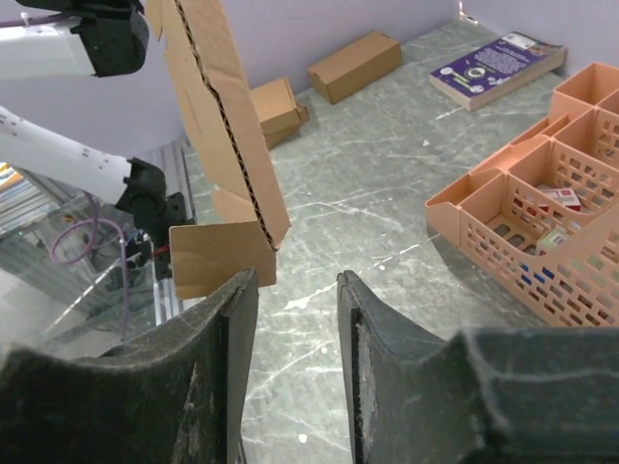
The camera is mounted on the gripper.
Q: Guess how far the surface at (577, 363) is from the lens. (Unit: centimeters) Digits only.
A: 3.2
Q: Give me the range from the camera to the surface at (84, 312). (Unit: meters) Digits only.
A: 1.246
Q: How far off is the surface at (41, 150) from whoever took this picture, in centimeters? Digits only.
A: 53.4
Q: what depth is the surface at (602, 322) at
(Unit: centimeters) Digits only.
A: 37.1
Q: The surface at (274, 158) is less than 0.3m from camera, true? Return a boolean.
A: false
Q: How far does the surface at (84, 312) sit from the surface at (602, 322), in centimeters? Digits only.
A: 133.0
